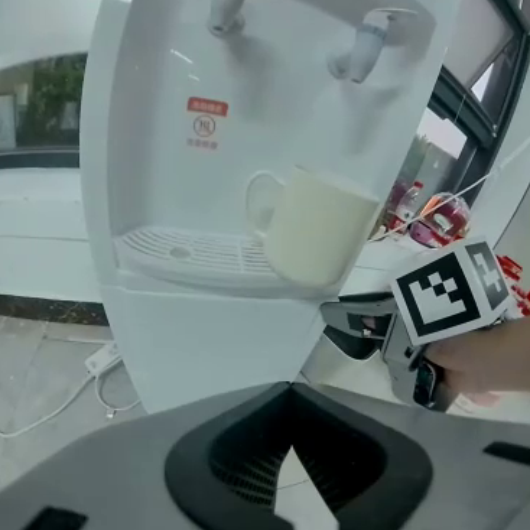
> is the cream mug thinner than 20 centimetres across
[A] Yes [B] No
A
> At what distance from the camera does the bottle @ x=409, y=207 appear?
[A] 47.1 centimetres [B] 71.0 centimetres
B
